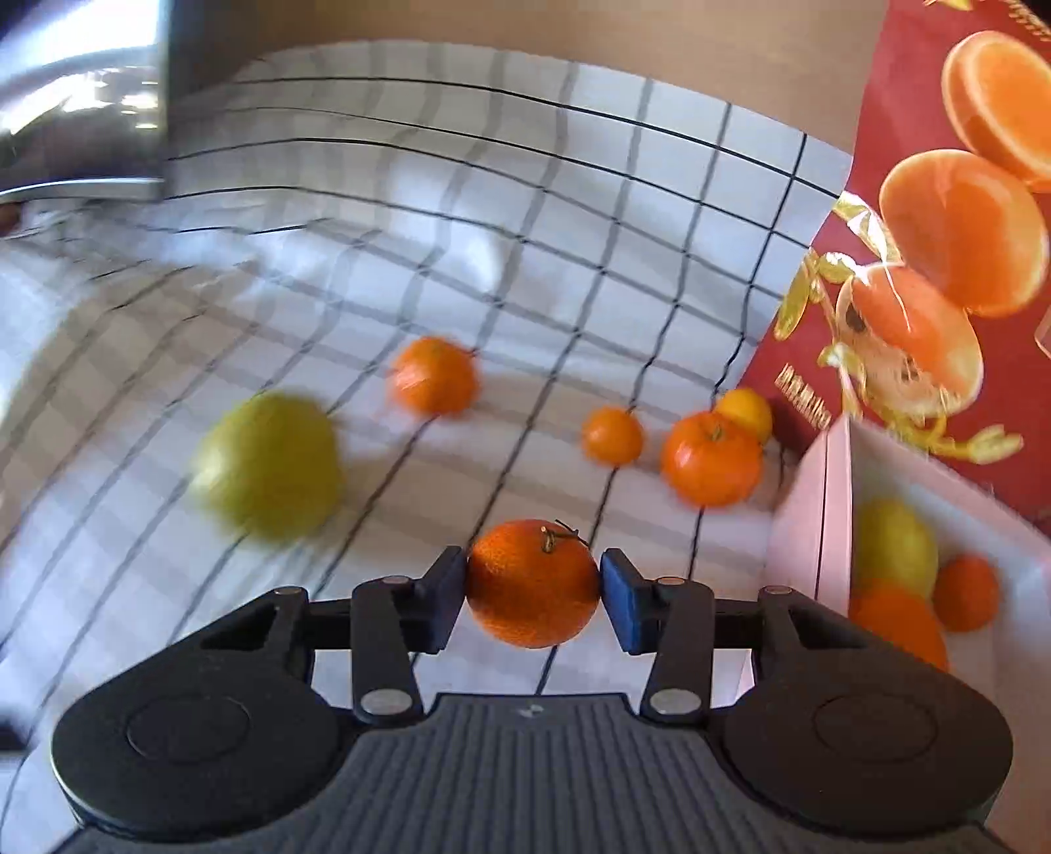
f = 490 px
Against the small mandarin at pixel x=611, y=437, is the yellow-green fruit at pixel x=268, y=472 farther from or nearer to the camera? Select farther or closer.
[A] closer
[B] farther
A
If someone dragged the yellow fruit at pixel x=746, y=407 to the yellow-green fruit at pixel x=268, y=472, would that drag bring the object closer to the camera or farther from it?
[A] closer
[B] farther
A
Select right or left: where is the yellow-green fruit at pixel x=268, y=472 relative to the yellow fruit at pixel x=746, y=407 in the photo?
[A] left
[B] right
A
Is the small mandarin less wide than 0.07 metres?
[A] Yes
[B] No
A
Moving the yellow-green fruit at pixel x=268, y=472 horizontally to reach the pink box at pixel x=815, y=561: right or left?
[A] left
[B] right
B
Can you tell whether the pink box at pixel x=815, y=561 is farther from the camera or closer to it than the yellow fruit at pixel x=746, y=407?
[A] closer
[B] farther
A
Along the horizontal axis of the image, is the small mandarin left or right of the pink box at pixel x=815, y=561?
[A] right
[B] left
B
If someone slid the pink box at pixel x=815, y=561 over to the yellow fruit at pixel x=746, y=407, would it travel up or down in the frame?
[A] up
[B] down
A
